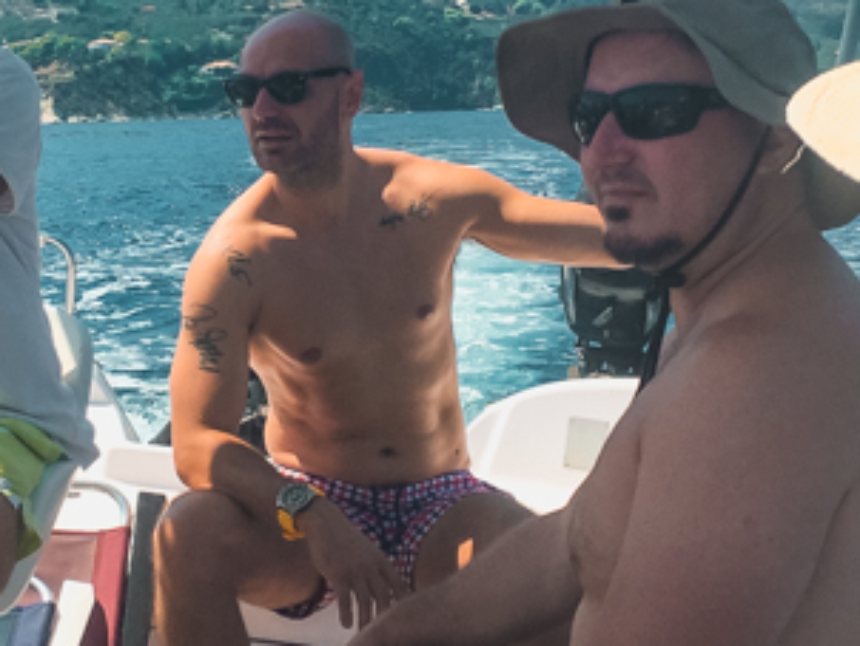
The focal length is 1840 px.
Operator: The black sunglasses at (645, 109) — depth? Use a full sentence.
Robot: Seen from the camera, the black sunglasses at (645, 109) lies at a depth of 186.0 centimetres.
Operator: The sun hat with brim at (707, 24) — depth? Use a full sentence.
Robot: Seen from the camera, the sun hat with brim at (707, 24) lies at a depth of 182.5 centimetres.
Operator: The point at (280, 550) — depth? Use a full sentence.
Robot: Seen from the camera, the point at (280, 550) lies at a depth of 275.5 centimetres.
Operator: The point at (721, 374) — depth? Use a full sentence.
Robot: Seen from the camera, the point at (721, 374) lies at a depth of 161.2 centimetres.
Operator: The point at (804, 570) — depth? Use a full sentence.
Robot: Seen from the camera, the point at (804, 570) lies at a depth of 156.8 centimetres.
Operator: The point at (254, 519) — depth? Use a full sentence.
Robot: Seen from the camera, the point at (254, 519) lies at a depth of 276.1 centimetres.
